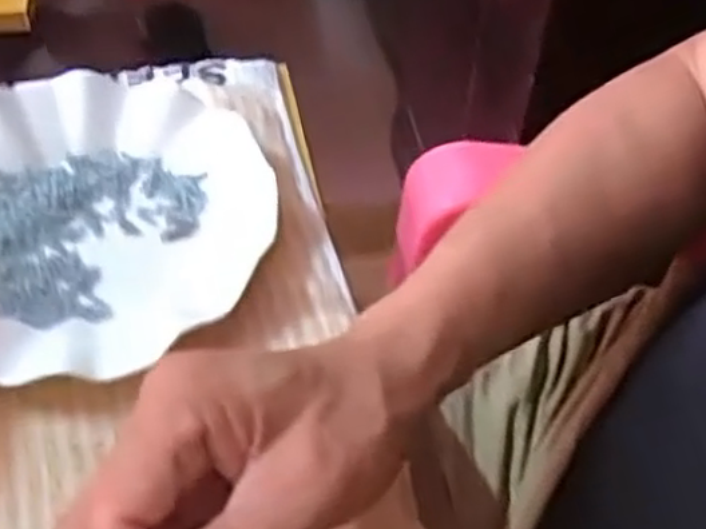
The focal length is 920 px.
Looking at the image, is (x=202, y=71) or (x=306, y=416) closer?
(x=306, y=416)

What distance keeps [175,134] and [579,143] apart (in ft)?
0.67

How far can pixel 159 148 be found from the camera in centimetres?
46.8

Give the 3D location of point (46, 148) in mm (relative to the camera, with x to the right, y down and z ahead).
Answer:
(-156, -59, 467)

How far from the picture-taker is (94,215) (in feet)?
1.47

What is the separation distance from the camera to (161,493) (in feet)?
0.85

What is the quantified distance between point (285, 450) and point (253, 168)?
20.8cm

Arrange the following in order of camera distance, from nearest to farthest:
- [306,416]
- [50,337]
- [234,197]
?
[306,416], [50,337], [234,197]

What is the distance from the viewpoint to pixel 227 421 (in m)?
0.27

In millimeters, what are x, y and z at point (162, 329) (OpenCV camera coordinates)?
(-80, 27, 389)

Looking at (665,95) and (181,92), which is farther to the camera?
(181,92)

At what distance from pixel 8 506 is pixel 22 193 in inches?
6.34

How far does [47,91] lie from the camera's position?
0.48 metres

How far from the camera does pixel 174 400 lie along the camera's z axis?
0.864 ft

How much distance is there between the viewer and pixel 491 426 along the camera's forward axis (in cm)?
44.7

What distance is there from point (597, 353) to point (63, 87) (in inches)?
11.79

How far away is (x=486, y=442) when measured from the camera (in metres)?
0.45

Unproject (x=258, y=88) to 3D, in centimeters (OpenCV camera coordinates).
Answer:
(-5.3, -9.9, 51.5)

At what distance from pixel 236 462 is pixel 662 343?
0.725 ft

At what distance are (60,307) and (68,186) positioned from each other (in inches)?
2.79

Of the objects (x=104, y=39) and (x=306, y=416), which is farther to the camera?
(x=104, y=39)

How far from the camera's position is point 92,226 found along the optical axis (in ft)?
1.45

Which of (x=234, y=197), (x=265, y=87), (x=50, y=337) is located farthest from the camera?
(x=265, y=87)
